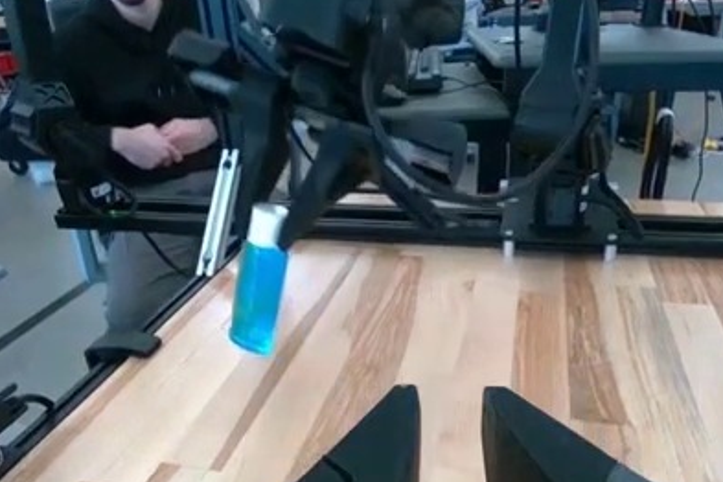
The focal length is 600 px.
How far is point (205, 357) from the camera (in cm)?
50.7
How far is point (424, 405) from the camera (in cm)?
43.7
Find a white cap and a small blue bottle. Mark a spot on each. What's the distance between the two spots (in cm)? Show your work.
White cap: pixel (269, 214), depth ~ 34.0 cm
Small blue bottle: pixel (265, 260), depth ~ 34.7 cm
Offset across the image ~ 2.6 cm
Depth offset = 34.7 - 34.0 = 0.7 cm
Distance = sqrt(offset across the image**2 + depth offset**2) = sqrt(2.6**2 + 0.7**2) = 2.7 cm
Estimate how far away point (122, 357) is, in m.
0.51
